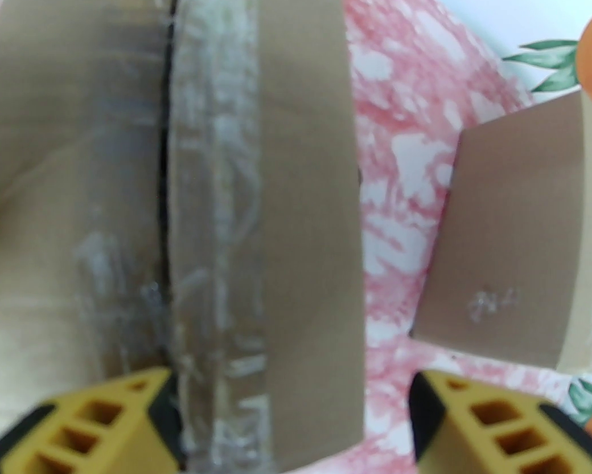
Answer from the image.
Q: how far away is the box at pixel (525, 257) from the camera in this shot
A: Roughly 25.1 centimetres.
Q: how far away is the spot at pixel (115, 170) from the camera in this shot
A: Roughly 10.0 centimetres.
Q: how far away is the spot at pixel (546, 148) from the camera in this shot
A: Roughly 25.9 centimetres.
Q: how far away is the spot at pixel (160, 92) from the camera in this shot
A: Roughly 10.6 centimetres.
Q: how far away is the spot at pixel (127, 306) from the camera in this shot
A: Roughly 10.0 centimetres.
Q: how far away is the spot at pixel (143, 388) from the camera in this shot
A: Roughly 8.1 centimetres.
